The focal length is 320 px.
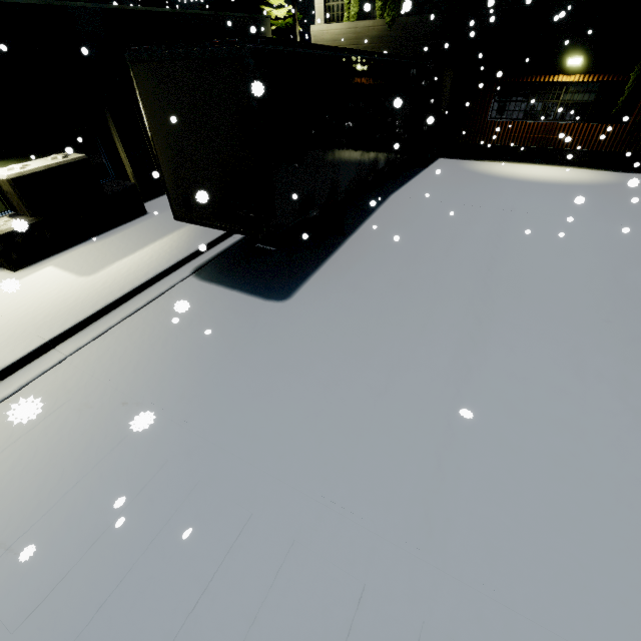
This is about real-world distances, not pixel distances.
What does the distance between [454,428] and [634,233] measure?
27.8 ft

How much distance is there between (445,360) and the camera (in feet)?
17.7

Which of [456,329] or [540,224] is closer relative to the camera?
[456,329]

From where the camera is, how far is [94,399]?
5.10 m

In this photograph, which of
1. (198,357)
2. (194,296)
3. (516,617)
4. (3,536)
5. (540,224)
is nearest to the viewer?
(516,617)

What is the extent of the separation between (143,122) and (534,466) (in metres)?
13.7

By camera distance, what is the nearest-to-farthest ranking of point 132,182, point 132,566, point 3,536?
point 132,566
point 3,536
point 132,182

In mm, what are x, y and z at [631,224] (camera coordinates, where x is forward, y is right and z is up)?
(8859, 8596, 2644)

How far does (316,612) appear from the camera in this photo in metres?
3.05

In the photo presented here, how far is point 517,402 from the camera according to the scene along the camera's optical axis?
4699 mm

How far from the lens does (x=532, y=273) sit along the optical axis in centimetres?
723

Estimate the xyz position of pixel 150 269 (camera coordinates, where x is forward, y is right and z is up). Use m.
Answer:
(7.54, -3.99, 1.19)

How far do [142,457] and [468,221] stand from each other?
31.9 feet

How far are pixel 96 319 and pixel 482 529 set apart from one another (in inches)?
290

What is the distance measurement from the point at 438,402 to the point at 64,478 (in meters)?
5.16

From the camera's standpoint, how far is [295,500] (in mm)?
3809

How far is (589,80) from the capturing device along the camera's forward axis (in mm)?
13250

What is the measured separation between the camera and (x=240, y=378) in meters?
5.29

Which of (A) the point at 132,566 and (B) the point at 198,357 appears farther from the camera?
(B) the point at 198,357

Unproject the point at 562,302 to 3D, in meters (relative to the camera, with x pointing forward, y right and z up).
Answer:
(6.41, 4.84, 0.35)

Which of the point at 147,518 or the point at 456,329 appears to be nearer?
the point at 147,518

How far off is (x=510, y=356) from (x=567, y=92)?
605 inches

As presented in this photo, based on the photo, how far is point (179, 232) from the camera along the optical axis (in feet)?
30.0
